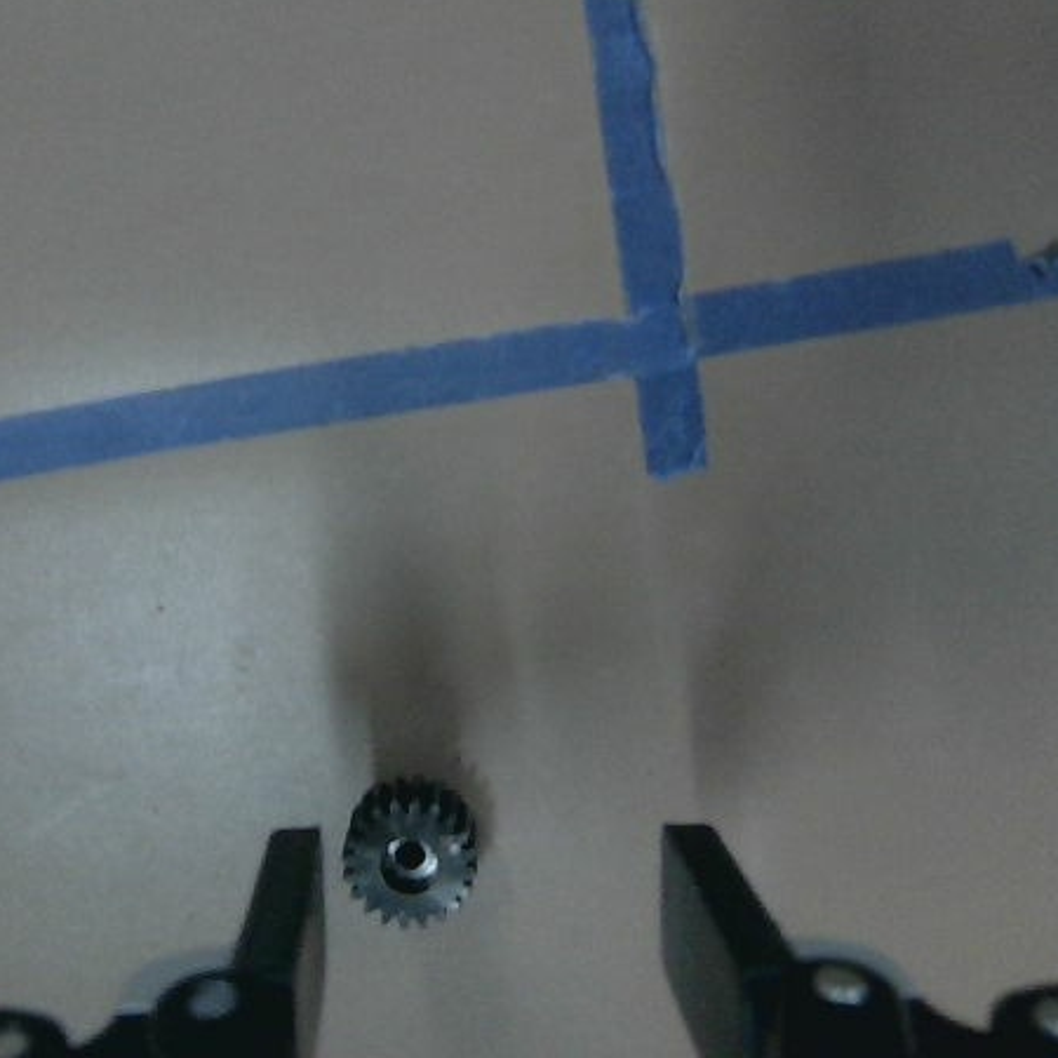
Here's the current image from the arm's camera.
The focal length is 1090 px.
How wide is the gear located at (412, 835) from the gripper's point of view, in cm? My estimate is 2.1cm.
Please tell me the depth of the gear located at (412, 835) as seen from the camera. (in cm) The camera is 17.6cm from the gear located at (412, 835).
